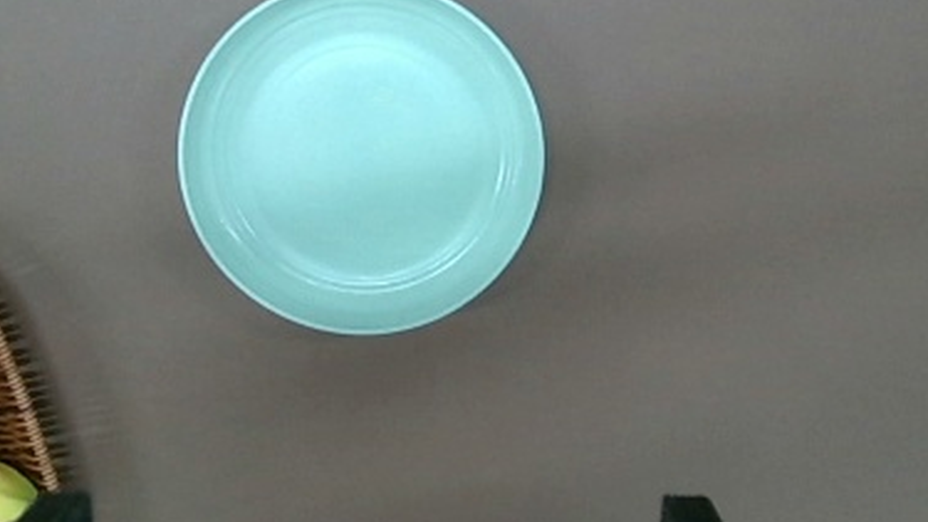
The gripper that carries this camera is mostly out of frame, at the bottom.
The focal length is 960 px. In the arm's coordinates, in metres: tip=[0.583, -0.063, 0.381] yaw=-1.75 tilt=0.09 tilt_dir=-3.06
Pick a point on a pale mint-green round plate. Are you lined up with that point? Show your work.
Pale mint-green round plate: at (360, 127)
Spot straight below the gripper: (406, 141)
Error right in the picture ≈ -0.026 m
Error up in the picture ≈ 0.009 m
Picture right, in the arm's axes = (cos(yaw), sin(yaw)) = (cos(-1.75), sin(-1.75)) = (-0.178, -0.984)
Picture up, in the arm's axes = (-sin(yaw), cos(yaw)) = (0.984, -0.178)
Move = error right × picture right + error up × picture up = -0.026 × (-0.178, -0.984) + 0.009 × (0.984, -0.178) = (0.013, 0.024) m
New position = tip + move = (0.583, -0.063) + (0.013, 0.024) = (0.596, -0.039) m
Distance to move = √(0.013² + 0.024²) = 0.027 m
Lined up (within 0.02 m)? 0.027 ≥ 0.02, so no
